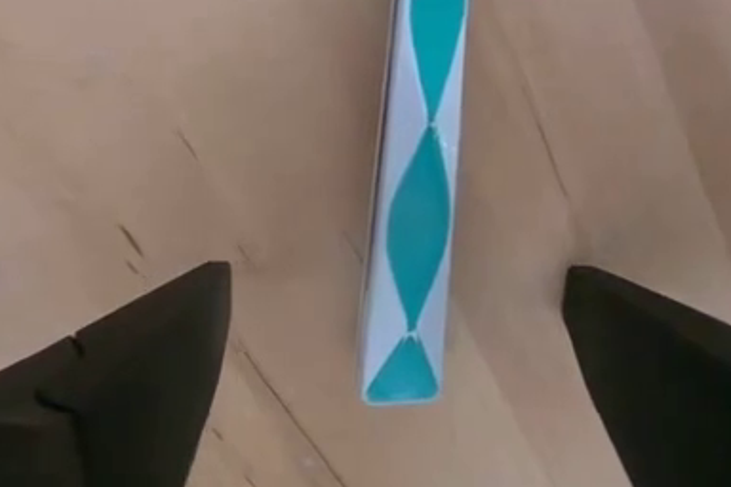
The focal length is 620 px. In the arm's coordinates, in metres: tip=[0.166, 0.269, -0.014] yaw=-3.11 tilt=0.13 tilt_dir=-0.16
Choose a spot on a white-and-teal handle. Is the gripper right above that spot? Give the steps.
White-and-teal handle: at (421, 136)
Going straight down, the gripper lands at: (414, 286)
Offset right in the picture: about 0.001 m
Offset up in the picture: about 0.030 m
Picture right, in the arm's axes = (cos(yaw), sin(yaw)) = (cos(-3.11), sin(-3.11)) = (-1.000, -0.032)
Picture up, in the arm's axes = (-sin(yaw), cos(yaw)) = (0.032, -1.000)
Move = offset right * picture right + offset up * picture up = 0.001 * (-1.000, -0.032) + 0.030 * (0.032, -1.000) = (0.000, -0.030) m
New position = tip + move = (0.166, 0.269) + (0.000, -0.030) = (0.166, 0.239) m
Distance to move = sqrt(0.000^2 + (-0.030)^2) = 0.030 m
Lined up (within 0.02 m)? 0.030 >= 0.02, so no
